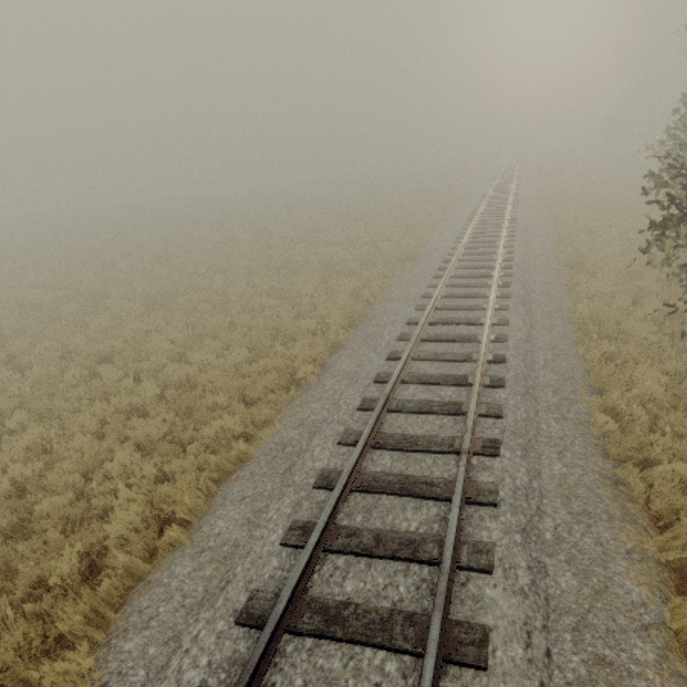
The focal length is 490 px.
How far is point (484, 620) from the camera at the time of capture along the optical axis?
176 inches

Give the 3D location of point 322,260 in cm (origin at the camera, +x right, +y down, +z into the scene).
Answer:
(-81, -346, 2152)

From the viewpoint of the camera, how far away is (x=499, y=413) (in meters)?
7.81

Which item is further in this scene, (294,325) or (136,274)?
(136,274)

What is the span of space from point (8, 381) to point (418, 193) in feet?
113

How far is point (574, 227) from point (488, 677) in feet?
75.1

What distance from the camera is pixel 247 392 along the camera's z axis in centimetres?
1083

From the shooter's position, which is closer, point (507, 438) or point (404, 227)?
point (507, 438)

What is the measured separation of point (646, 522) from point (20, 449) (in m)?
10.3

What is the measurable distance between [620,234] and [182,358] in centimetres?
1940

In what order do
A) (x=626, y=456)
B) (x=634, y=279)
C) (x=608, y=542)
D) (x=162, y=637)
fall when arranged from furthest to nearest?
(x=634, y=279)
(x=626, y=456)
(x=608, y=542)
(x=162, y=637)

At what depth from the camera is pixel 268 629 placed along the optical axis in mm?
4468

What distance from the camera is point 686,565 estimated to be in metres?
5.34

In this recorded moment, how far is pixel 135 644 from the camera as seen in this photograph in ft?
16.3

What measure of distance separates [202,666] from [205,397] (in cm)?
702

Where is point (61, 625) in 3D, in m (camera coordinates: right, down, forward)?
(-2.99, 3.03, 5.25)

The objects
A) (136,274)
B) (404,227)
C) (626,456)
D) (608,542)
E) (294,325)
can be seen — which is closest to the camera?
(608,542)

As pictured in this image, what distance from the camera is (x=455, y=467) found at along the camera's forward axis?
6.74 meters

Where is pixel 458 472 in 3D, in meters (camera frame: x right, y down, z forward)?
(1.54, 1.72, 6.28)

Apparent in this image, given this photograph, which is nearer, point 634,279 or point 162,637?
point 162,637

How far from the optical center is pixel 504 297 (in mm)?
13433

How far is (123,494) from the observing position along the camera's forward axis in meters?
7.50
